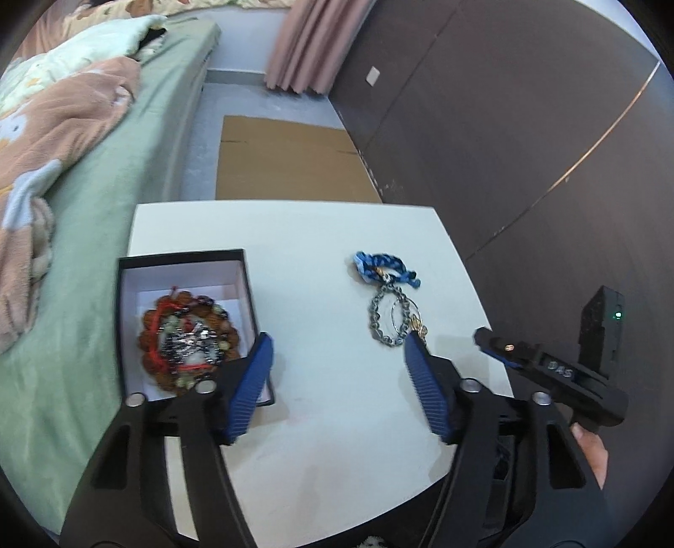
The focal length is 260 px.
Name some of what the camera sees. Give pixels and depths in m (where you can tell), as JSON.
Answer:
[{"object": "pink blanket", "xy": [55, 126]}, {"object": "blue braided bracelet", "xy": [386, 267]}, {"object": "grey bead bracelet", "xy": [389, 320]}, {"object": "black box", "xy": [126, 312], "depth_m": 0.146}, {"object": "cardboard sheet", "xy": [286, 160], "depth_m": 1.031}, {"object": "dark wall panel", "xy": [505, 126], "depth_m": 0.557}]

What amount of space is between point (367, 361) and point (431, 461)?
0.466 feet

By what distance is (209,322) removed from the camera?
0.193 meters

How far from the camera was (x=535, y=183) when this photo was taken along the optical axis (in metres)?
0.515

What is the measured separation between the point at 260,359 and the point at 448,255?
35.4 centimetres

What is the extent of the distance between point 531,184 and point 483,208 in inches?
7.17

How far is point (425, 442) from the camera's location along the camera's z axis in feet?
0.731

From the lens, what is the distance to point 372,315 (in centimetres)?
27.5

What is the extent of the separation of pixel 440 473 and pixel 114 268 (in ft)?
1.355

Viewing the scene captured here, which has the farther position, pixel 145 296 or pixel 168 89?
pixel 168 89

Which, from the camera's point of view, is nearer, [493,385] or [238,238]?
[238,238]

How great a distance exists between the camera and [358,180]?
3.729 feet

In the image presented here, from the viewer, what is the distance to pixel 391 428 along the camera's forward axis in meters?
0.222

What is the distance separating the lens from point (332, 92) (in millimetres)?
1457

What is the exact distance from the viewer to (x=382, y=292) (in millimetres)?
293

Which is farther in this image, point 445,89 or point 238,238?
point 445,89

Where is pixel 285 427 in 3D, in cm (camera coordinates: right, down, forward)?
(-4.4, 13.4, 19.0)

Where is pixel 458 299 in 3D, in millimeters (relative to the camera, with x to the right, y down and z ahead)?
(175, 42, 343)
